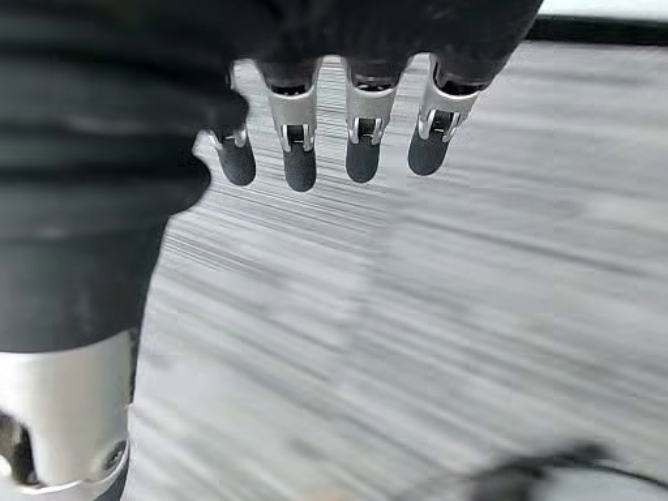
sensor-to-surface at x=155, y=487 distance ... 789 mm
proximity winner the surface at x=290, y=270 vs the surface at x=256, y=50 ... the surface at x=256, y=50
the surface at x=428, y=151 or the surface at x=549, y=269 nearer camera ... the surface at x=428, y=151
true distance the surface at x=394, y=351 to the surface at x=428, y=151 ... 527 mm
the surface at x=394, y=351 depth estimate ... 677 mm
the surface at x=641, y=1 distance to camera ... 636 mm
